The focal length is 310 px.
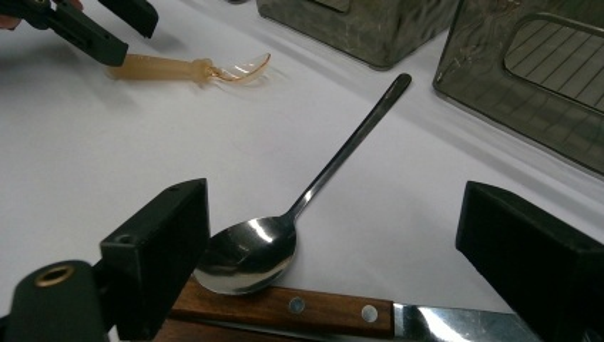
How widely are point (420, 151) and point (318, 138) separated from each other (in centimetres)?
5.9

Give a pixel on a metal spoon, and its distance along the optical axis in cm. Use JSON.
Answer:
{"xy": [285, 228], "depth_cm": 14.0}

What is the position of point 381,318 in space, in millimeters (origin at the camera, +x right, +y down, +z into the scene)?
(29, 55, 114)

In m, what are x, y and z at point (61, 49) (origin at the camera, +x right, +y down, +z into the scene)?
(-0.218, -0.111, 0.280)

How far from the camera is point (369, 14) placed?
0.660 ft

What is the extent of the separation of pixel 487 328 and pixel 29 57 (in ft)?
1.26

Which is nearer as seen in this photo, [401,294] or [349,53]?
[401,294]

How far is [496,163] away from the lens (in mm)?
167

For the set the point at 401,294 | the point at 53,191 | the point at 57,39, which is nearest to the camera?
the point at 401,294

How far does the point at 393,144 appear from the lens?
0.586ft

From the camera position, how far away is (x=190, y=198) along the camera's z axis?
0.08 meters

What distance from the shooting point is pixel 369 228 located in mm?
146

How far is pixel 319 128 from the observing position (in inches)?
7.49

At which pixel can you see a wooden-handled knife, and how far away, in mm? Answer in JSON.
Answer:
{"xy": [299, 307], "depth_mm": 119}

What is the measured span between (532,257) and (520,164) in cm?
11.6

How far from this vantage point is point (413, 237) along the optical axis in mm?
142

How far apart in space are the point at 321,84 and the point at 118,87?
0.505ft

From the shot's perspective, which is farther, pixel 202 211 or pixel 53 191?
pixel 53 191

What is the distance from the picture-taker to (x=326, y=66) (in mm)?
231
